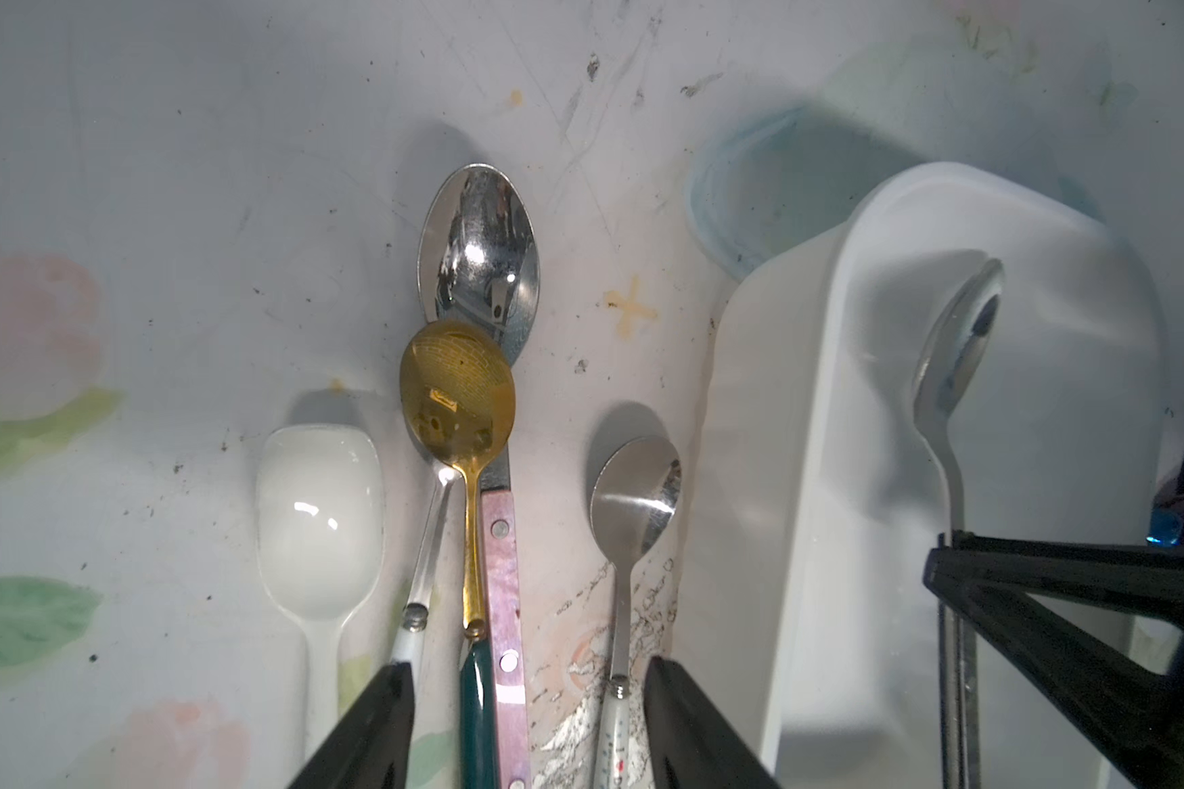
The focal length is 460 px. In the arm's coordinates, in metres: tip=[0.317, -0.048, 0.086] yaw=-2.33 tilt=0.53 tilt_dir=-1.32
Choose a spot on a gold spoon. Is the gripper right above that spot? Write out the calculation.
Gold spoon: at (456, 392)
Where the gripper would land: (477, 553)
Offset right in the image ≈ -0.007 m
Offset up in the image ≈ 0.051 m
Image right, in the arm's axes = (cos(yaw), sin(yaw)) = (cos(-2.33), sin(-2.33)) = (-0.688, -0.725)
Image up, in the arm's axes = (-sin(yaw), cos(yaw)) = (0.725, -0.688)
Move = offset right * image right + offset up * image up = -0.007 * (-0.688, -0.725) + 0.051 * (0.725, -0.688) = (0.042, -0.030) m
Target = tip + move = (0.317, -0.048) + (0.042, -0.030) = (0.359, -0.078) m
Distance to move = sqrt(0.042^2 + (-0.030)^2) = 0.052 m
Lined up (within 0.02 m)? 0.052 >= 0.02, so no
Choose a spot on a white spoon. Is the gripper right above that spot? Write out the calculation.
White spoon: at (319, 526)
Where the gripper would land: (477, 553)
Offset right in the image ≈ -0.049 m
Offset up in the image ≈ 0.013 m
Image right, in the arm's axes = (cos(yaw), sin(yaw)) = (cos(-2.33), sin(-2.33)) = (-0.688, -0.725)
Image up, in the arm's axes = (-sin(yaw), cos(yaw)) = (0.725, -0.688)
Move = offset right * image right + offset up * image up = -0.049 * (-0.688, -0.725) + 0.013 * (0.725, -0.688) = (0.043, 0.027) m
Target = tip + move = (0.317, -0.048) + (0.043, 0.027) = (0.360, -0.021) m
Distance to move = sqrt(0.043^2 + 0.027^2) = 0.051 m
Lined up (within 0.02 m)? 0.051 >= 0.02, so no
